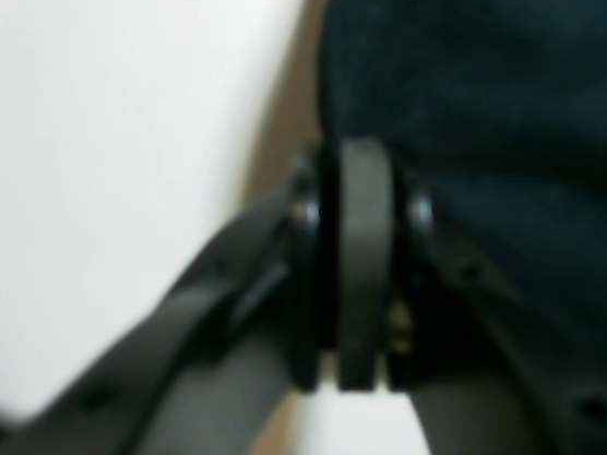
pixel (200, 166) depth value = 137 mm
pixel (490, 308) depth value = 76 mm
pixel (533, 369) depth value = 65 mm
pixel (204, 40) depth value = 136 mm
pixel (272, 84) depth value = 137 mm
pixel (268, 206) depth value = 101 mm
